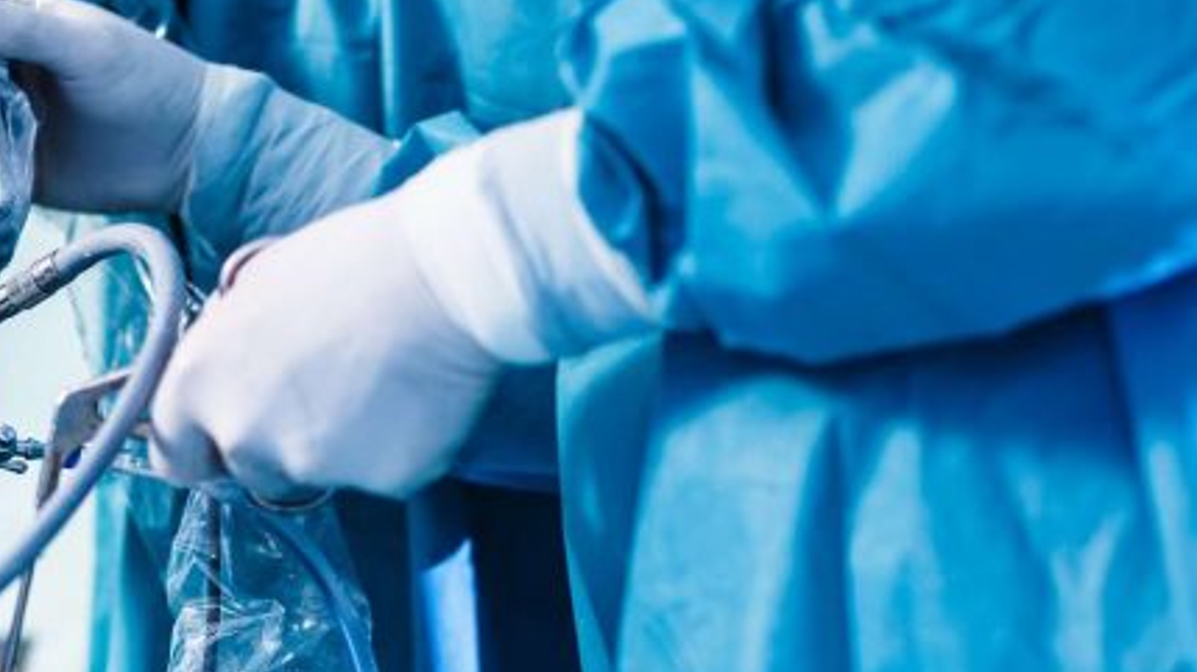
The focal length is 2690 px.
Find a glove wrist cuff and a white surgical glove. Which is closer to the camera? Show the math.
Glove wrist cuff: at (520, 246), depth ≈ 80.4 cm
White surgical glove: at (163, 124), depth ≈ 108.0 cm
Depths: 80.4 < 108.0
Answer: glove wrist cuff
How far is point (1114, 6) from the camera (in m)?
0.715
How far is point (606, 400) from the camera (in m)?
0.884
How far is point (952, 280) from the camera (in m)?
0.740
